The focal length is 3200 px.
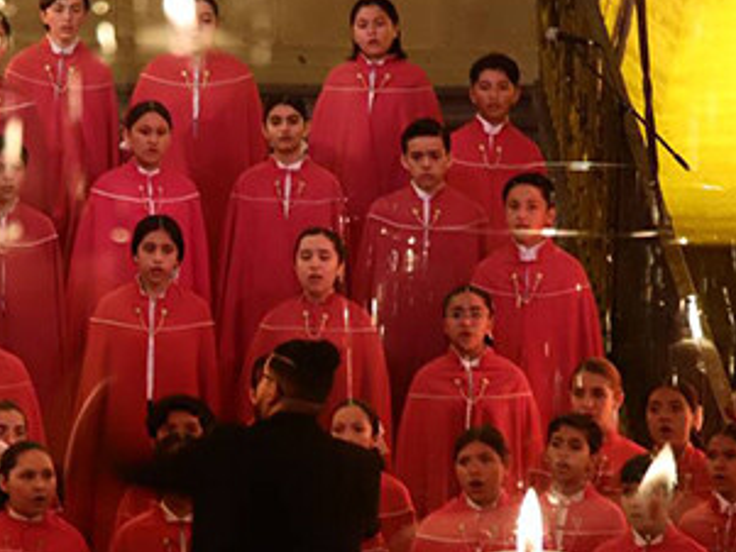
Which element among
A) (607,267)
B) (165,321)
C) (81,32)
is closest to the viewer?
(165,321)

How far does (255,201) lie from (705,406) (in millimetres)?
2028

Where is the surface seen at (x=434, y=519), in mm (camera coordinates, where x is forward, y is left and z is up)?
(10838, -223, -823)

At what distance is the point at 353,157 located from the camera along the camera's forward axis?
1389 cm

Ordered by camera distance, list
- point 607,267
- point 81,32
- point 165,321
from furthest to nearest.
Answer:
point 81,32 > point 607,267 > point 165,321

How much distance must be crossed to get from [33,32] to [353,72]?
16.2 ft

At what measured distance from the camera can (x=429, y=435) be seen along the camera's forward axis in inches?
474

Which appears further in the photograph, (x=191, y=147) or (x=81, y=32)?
(x=81, y=32)

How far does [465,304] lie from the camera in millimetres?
11794

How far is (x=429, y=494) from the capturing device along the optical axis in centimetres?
1209

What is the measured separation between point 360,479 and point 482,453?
2032 millimetres

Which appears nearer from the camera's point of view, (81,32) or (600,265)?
(600,265)

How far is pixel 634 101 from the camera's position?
16.4 m

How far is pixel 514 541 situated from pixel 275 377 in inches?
94.9

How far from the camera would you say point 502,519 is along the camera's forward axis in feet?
35.3

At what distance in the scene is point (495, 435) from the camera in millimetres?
10652

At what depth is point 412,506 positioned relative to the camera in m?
11.2

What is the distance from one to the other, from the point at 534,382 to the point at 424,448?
2.55 feet

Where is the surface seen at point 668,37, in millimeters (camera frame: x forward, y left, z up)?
(16233, -1516, 1202)

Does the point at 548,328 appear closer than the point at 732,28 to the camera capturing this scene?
Yes

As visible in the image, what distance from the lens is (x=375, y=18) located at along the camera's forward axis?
44.6 ft

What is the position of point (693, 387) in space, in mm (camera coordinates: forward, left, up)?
(12851, -1299, -445)

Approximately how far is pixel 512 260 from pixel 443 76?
6.06 meters
